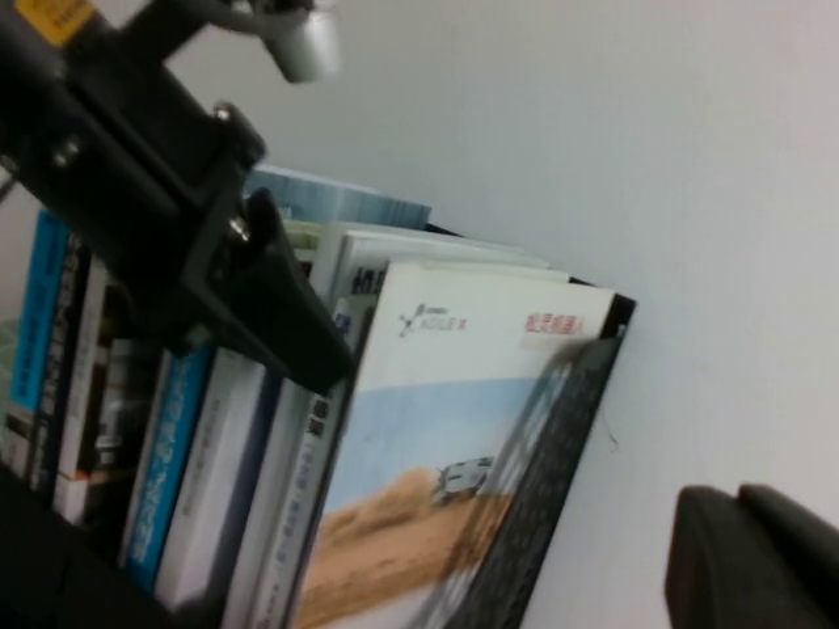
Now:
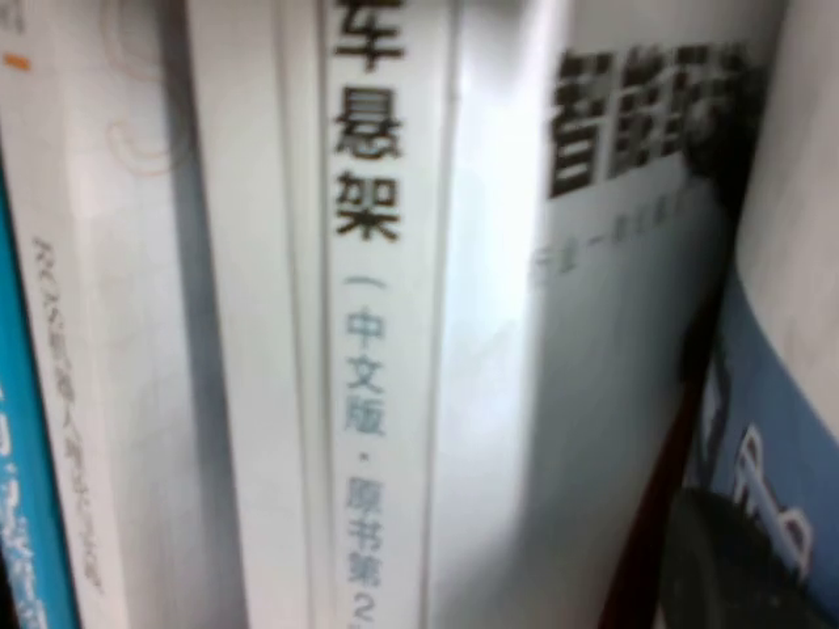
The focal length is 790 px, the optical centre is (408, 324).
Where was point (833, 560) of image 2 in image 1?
on the gripper
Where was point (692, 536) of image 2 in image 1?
on the gripper
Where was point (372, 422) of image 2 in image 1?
[300, 467]
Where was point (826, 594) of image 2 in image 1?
on the gripper
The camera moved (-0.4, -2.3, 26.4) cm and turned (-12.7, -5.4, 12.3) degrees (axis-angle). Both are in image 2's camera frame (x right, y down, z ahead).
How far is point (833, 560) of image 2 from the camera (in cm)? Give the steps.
Match in image 1: it moves with the camera, so can't triangulate
Estimated depth ≈ 8.4 cm
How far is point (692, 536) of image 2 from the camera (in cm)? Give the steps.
Match in image 1: it moves with the camera, so can't triangulate
Estimated depth ≈ 10.0 cm
